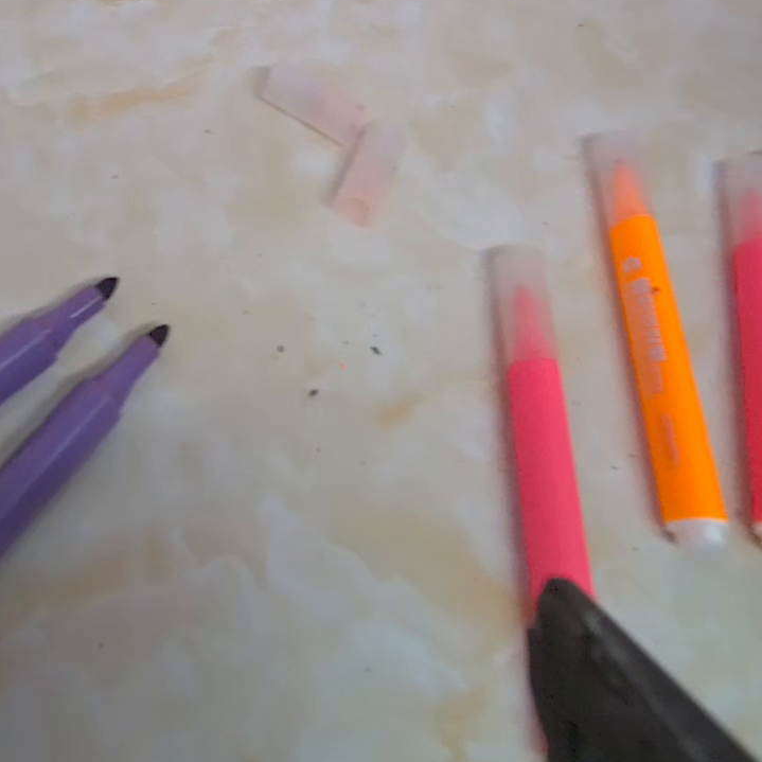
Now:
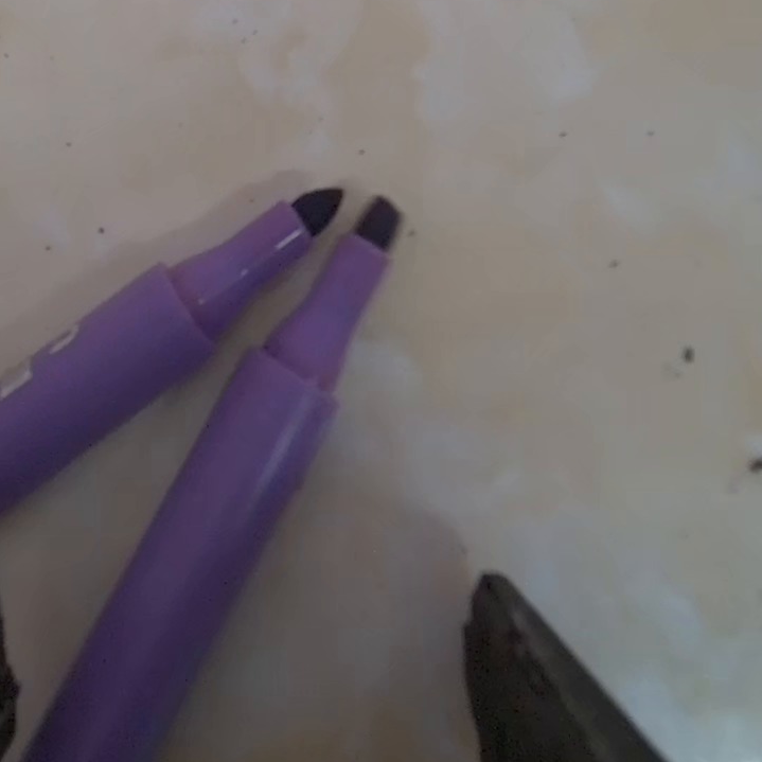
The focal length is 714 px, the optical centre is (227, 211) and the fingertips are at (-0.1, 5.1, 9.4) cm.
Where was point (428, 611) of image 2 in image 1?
[167, 481]
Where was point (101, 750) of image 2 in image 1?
out of view
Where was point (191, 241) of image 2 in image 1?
[44, 308]
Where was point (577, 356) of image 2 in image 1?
[232, 353]
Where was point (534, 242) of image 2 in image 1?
[210, 304]
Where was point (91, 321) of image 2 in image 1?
out of view
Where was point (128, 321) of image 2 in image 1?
[12, 345]
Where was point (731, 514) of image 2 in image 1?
[302, 416]
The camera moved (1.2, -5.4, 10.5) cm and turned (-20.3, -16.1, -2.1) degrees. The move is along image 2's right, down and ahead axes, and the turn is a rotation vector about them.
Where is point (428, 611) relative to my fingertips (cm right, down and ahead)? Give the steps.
Same point in image 1: (167, 481)
Lens distortion: small
Corrected for the turn = (167, 481) rotated by (20.3, 16.1, 2.1) degrees = (364, 218)
Shift in y = 218 - 611 = -393 px
Pixels from centre = 218 - 211 = 7 px
Depth = (focal length * move down - pixels from centre * move ahead) / shift = (714 * (-5.4) - 7 * 10.5) / (-393) = (-3855.6 - 73.5) / (-393) = -3929.1 / (-393) = 10.0 cm
Right of the camera ≈ 2.8 cm
Down from the camera ≈ 5.2 cm
Offset = (right, down, depth) - fingertips = (2.8, 5.2, 10.0) - (-0.1, 5.1, 9.4) = (2.9, 0.1, 0.6) cm
Between the fingers? maybe
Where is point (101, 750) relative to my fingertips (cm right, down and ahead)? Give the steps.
Same point in image 1: out of view, so can't triangulate
Depth ≈ 8.7 cm
Right of the camera ≈ -1.5 cm
Down from the camera ≈ 6.2 cm
Offset = (right, down, depth) - fingertips = (-1.5, 6.2, 8.7) - (-0.1, 5.1, 9.4) = (-1.4, 1.1, -0.7) cm
Between the fingers? yes
